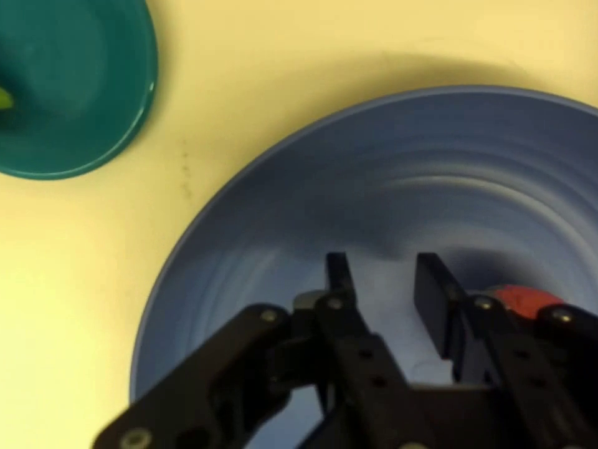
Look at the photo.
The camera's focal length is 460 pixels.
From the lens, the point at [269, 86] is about 19 cm away.
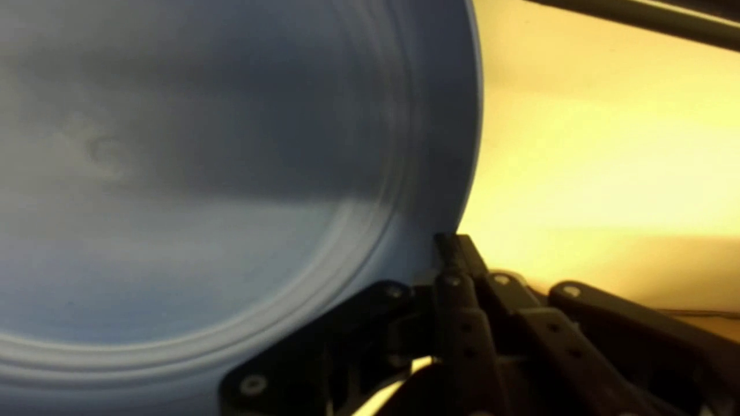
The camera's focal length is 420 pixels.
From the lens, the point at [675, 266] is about 24 cm away.
